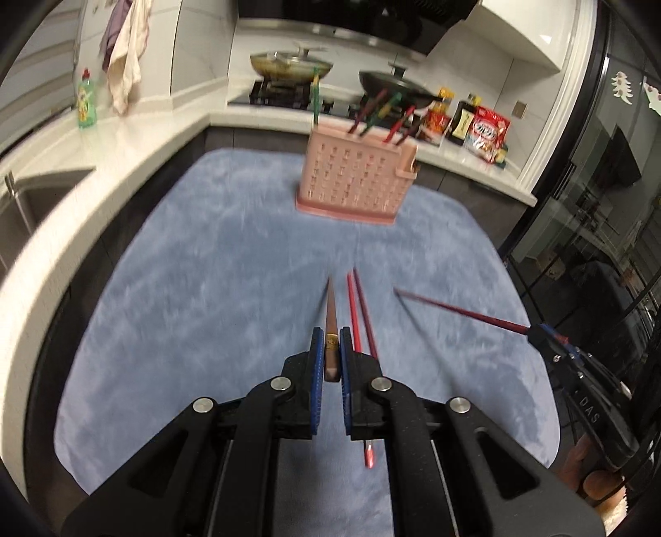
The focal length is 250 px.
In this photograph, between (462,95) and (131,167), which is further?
(462,95)

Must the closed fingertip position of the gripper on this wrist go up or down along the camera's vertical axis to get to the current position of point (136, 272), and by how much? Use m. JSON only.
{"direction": "up", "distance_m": 0.029}

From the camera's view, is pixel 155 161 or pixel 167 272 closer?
pixel 167 272

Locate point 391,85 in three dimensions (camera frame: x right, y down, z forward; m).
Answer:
(0.212, -0.645, 0.709)

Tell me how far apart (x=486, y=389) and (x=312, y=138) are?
1.387ft

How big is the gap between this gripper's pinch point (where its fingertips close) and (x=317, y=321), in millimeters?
152

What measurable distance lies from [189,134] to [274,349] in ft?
1.840

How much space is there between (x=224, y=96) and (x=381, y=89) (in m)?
0.585

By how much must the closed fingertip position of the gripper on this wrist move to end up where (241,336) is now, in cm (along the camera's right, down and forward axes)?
(-9.3, 3.6, 11.4)

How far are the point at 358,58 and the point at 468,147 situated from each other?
0.671 metres

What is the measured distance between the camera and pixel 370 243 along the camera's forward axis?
40.0 centimetres

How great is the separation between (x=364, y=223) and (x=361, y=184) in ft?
0.244

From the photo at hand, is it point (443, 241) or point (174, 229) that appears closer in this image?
point (174, 229)

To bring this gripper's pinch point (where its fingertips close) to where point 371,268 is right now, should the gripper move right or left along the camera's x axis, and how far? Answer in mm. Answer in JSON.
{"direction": "right", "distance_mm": 58}

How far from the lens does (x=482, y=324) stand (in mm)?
338

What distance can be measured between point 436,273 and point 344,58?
1.128 m

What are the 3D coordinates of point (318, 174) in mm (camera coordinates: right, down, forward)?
(-19, -144, 370)

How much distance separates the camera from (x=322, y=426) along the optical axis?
20.3 cm

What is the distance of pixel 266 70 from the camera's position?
2.145ft

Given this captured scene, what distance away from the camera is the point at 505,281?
1.423 ft

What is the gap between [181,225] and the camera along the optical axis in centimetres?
32.6

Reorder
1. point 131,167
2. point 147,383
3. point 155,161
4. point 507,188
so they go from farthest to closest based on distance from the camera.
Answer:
point 507,188 → point 155,161 → point 131,167 → point 147,383

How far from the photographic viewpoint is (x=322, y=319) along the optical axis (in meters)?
0.283

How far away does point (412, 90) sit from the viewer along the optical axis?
0.693 metres

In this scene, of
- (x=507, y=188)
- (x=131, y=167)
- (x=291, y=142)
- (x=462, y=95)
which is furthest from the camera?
(x=462, y=95)

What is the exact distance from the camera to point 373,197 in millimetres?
408

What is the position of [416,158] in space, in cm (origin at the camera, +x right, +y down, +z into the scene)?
(27.2, -35.1, 72.9)
